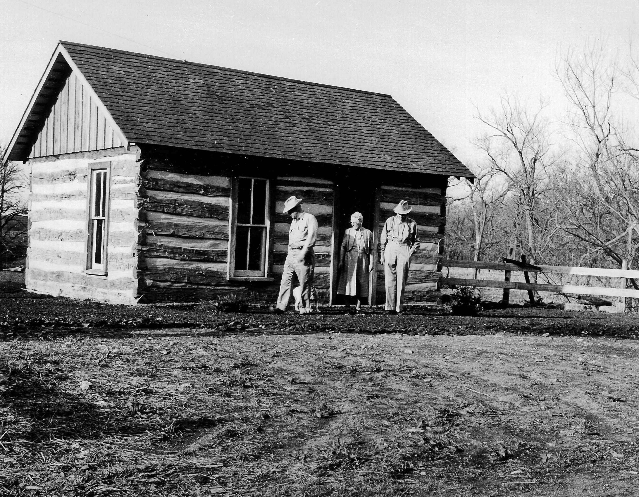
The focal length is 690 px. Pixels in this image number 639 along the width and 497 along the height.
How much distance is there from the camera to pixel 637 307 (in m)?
18.9

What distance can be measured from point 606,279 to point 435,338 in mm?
16896

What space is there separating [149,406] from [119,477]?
132cm

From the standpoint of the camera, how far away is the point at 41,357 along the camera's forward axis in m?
6.74

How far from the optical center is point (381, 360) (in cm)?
768

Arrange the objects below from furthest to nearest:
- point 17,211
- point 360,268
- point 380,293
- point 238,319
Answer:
1. point 17,211
2. point 380,293
3. point 360,268
4. point 238,319

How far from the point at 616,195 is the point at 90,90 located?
15.8 m

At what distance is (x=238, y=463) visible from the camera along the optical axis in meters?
4.35

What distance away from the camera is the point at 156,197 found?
12883 mm

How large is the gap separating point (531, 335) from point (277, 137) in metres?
6.70

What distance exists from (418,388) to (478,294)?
12.0 metres

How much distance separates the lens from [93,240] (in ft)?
46.9

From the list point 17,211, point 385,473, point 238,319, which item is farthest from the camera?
point 17,211

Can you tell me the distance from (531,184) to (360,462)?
33112 millimetres

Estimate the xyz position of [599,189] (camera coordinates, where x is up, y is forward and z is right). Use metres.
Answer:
(1.91, 22.23, 9.04)

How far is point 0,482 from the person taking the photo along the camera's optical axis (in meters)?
3.80

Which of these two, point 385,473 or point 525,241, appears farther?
point 525,241

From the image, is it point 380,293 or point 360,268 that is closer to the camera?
point 360,268

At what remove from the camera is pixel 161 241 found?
12.9 meters

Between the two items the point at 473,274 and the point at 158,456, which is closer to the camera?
the point at 158,456

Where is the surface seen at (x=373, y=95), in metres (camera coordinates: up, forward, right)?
(4.23, 19.02, 1.48)

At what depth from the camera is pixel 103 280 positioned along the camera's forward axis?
1363 cm

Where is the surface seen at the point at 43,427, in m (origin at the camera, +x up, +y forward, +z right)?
(-1.19, 4.57, -1.84)
